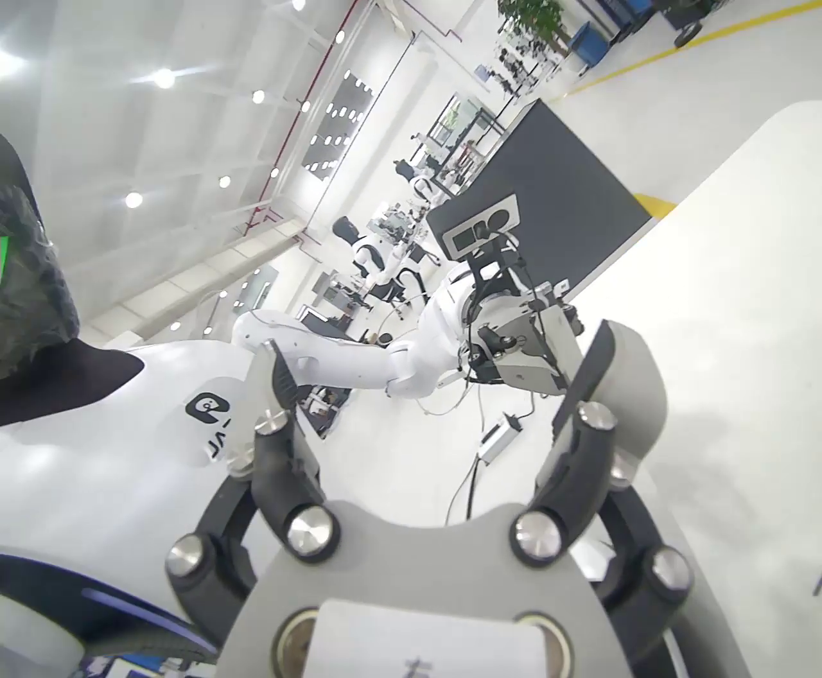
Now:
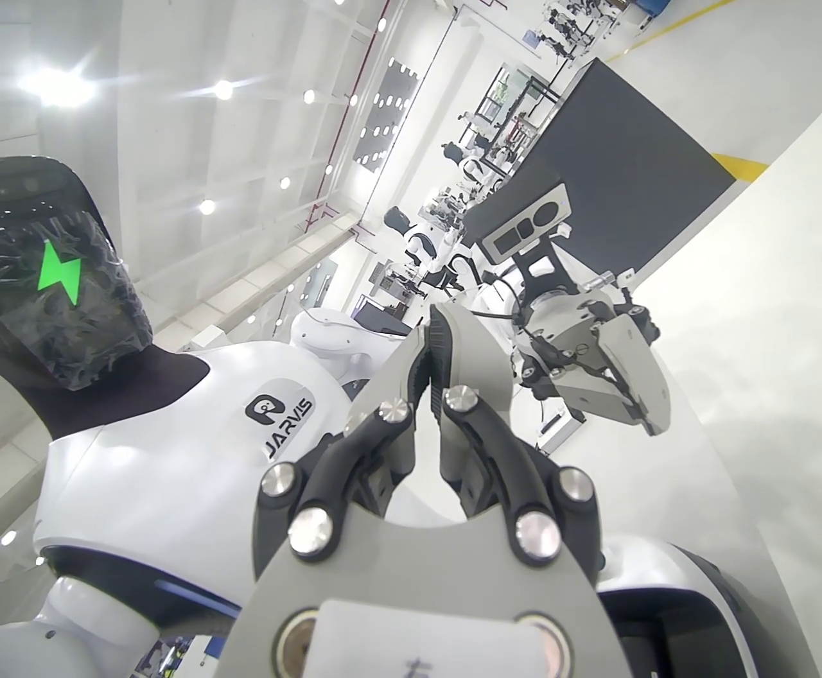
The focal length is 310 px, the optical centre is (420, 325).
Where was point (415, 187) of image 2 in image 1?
[364, 200]
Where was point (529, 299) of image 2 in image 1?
[478, 299]
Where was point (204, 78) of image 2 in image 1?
[146, 65]
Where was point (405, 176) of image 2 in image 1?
[355, 188]
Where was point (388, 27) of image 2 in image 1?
[346, 41]
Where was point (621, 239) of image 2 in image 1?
[551, 263]
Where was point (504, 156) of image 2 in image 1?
[453, 179]
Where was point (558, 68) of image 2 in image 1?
[505, 103]
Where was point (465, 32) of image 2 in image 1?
[421, 57]
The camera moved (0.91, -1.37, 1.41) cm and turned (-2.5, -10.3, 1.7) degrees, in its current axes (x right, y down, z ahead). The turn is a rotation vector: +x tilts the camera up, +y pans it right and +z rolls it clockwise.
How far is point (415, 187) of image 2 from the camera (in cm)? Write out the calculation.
Same point in image 1: (364, 200)
Lens distortion: small
Without the rotation = (364, 200) rotated by (2.5, 10.3, -1.7) degrees = (416, 187)
Disparity in x = 416 - 415 = 1 px, too small to triangulate
Depth ≈ 639.0 cm
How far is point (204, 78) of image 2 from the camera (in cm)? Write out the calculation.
Same point in image 1: (146, 65)
Lens distortion: too large to triangulate
Depth ≈ 327.0 cm
